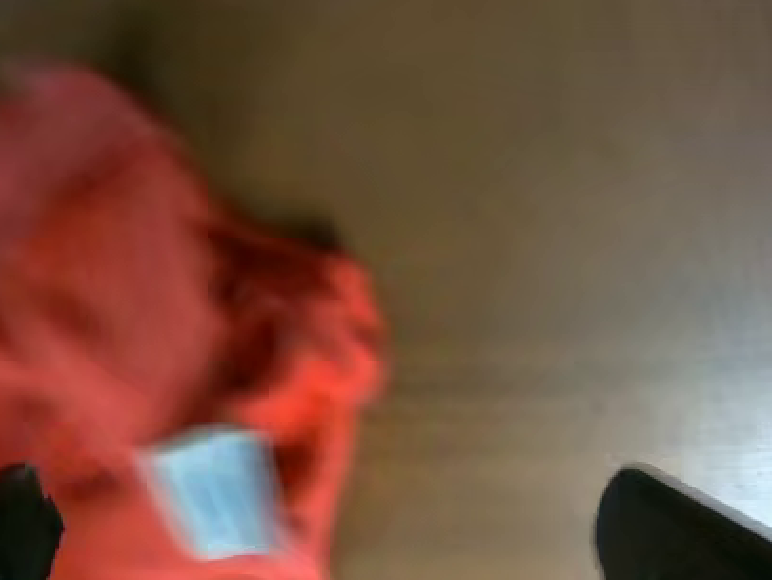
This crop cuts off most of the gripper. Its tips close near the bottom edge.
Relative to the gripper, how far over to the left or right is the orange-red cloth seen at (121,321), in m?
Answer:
0.076 m to the left.
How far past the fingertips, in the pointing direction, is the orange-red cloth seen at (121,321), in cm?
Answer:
About 13.8 cm.
